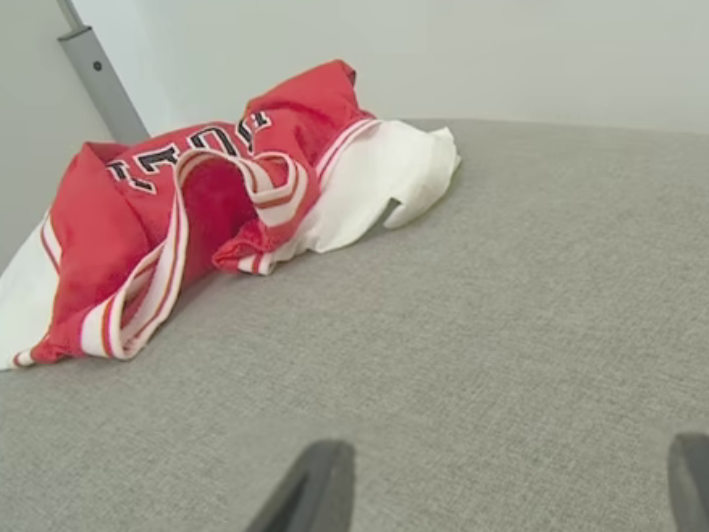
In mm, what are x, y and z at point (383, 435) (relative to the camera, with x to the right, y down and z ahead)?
(9, 56, 262)

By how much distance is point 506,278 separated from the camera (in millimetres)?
318

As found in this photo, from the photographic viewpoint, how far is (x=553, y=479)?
218 mm

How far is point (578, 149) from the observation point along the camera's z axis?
42.9 cm

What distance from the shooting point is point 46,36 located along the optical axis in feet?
3.624

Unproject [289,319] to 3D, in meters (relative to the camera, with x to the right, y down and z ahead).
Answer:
(-0.027, 0.023, 0.351)

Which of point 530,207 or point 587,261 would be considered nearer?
point 587,261

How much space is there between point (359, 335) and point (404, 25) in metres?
0.555

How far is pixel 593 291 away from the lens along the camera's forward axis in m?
0.289

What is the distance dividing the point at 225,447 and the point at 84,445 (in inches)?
2.72

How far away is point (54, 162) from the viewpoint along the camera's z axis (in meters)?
1.120

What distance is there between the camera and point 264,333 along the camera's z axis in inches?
13.64

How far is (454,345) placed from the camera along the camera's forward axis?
290mm

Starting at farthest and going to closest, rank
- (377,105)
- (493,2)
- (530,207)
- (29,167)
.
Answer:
(29,167) → (377,105) → (493,2) → (530,207)

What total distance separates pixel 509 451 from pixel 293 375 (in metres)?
0.106

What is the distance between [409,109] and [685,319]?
633 mm

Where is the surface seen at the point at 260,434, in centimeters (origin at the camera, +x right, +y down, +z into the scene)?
(-3.3, 6.0, 28.8)

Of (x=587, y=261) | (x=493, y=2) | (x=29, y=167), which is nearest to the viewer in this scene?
(x=587, y=261)

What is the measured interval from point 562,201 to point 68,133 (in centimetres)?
89.4

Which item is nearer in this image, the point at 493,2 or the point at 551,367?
the point at 551,367

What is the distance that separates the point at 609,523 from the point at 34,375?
291mm

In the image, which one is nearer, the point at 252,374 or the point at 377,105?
the point at 252,374

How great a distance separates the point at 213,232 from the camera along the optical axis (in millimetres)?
411
